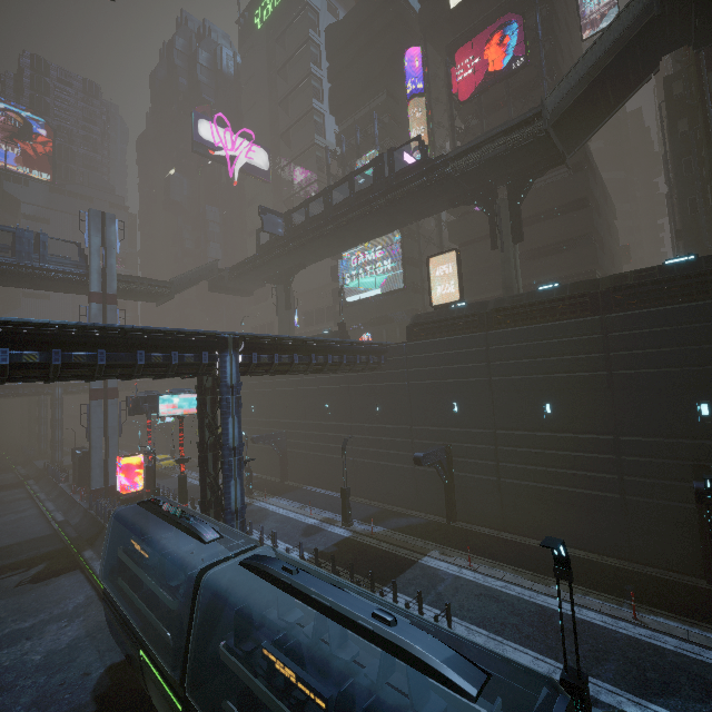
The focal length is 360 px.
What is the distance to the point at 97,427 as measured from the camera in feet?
107

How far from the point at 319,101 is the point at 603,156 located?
2021 inches

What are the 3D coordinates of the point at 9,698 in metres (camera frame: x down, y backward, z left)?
(12.19, -12.69, 12.35)

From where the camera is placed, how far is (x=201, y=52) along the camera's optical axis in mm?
76812

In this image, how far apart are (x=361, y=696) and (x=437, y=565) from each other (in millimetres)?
11889

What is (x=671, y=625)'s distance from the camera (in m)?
12.7

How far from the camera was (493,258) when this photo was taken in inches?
1273

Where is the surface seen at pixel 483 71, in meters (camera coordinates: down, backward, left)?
(-25.10, -31.44, -11.25)

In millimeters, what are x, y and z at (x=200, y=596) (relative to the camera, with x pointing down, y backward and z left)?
(6078, -8984, 3917)

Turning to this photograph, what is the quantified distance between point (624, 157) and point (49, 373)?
289 ft

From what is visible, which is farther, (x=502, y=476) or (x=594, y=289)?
(x=502, y=476)

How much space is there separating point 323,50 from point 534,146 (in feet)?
184

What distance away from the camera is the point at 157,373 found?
1565 centimetres

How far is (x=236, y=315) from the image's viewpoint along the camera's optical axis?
74312 millimetres

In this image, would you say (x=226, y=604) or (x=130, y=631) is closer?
(x=226, y=604)

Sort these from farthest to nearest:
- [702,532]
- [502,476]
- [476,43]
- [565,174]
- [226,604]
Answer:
[476,43], [565,174], [502,476], [702,532], [226,604]

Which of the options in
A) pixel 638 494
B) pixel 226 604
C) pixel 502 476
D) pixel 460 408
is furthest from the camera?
pixel 460 408

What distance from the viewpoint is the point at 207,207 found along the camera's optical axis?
245 feet

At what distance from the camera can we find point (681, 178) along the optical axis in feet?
87.1

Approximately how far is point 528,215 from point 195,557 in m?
34.4

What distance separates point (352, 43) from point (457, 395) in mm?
47544

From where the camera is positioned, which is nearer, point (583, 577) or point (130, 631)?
point (130, 631)

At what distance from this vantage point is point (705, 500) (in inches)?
470
